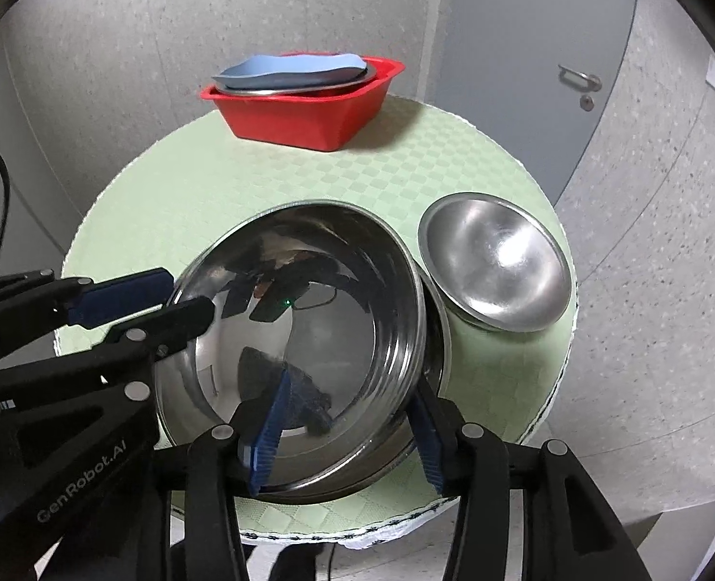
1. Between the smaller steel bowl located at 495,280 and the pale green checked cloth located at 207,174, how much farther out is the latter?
87mm
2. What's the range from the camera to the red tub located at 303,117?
270mm
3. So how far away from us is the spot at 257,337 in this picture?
144mm
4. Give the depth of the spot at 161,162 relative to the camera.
325mm
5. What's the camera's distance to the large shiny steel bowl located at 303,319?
148mm
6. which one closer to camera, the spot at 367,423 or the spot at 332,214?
the spot at 367,423
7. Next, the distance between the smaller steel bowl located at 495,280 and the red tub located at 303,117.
239mm
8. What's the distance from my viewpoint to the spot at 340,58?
331mm
